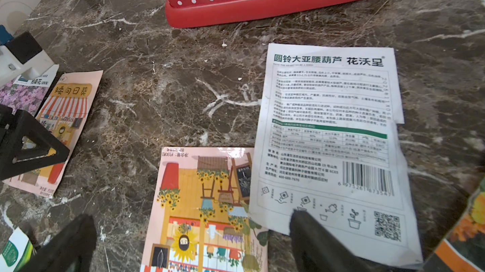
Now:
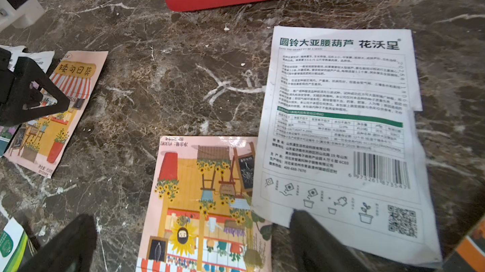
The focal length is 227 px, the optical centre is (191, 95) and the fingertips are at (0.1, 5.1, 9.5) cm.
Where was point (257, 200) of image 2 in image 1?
[254, 208]
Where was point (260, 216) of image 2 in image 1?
[257, 223]
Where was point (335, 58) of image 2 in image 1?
[324, 73]
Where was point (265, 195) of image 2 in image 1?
[261, 203]
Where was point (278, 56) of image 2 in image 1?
[272, 72]
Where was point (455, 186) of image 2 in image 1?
[434, 193]
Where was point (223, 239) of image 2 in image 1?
[222, 245]
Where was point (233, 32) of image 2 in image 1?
[231, 48]
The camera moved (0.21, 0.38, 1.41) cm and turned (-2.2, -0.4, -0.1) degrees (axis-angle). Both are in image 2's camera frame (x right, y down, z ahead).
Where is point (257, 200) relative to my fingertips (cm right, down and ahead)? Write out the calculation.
Match in image 1: (254, 208)
Lens distortion: small
With the camera's turn undone = (254, 208) rotated by (2.2, 0.4, 0.1) degrees = (254, 198)
Shift in x = 254 - 257 = -3 px, too small to triangulate
Estimated depth ≈ 17.2 cm
Right of the camera ≈ 5.0 cm
Down from the camera ≈ 7.5 cm
From the fingertips = (right, down, depth) - fingertips = (5.0, 7.5, 17.2) - (0.1, 5.1, 9.5) = (4.9, 2.4, 7.7) cm
If I closed now, would that point be between the fingertips? no
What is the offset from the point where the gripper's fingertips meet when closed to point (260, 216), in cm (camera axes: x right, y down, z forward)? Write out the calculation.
Match in image 1: (257, 223)
Lens distortion: small
With the camera's turn undone = (257, 223) rotated by (2.2, 0.4, 0.1) degrees = (257, 212)
Shift in y = 212 - 216 = -4 px, too small to triangulate
Estimated depth ≈ 16.7 cm
Right of the camera ≈ 5.1 cm
Down from the camera ≈ 8.4 cm
From the fingertips = (right, down, depth) - fingertips = (5.1, 8.4, 16.7) - (0.1, 5.1, 9.5) = (5.0, 3.3, 7.2) cm
If I closed now, would that point be between the fingertips? no
